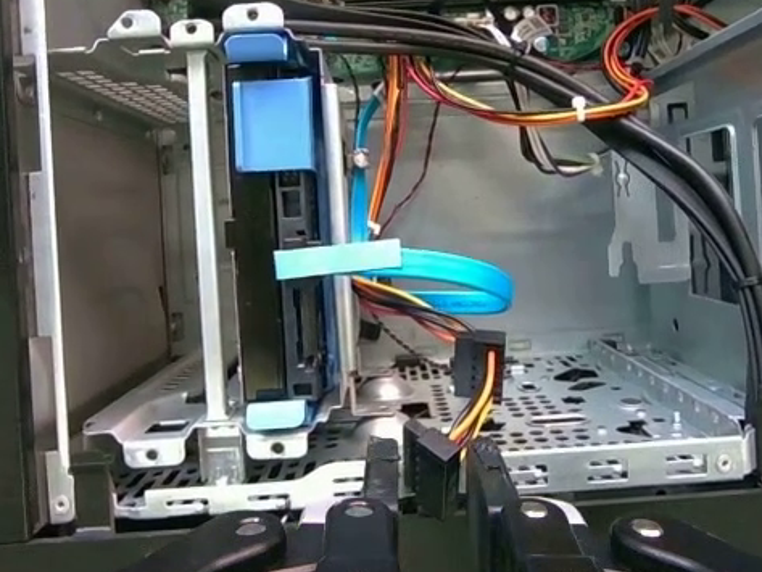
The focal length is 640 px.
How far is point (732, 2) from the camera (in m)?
0.340
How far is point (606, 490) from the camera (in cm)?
17.3
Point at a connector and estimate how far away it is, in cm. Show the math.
Location: (472, 345)
Edge pixels: (453, 364), (503, 367)
Size in pixels = sqrt((503 - 453)^2 + (367 - 364)^2) = 50 px
Actual size ≈ 1.6 cm
Distance = focal length * actual size / size in pixels = 640 * 1.6 / 50 = 20.5 cm
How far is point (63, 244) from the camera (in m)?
0.227
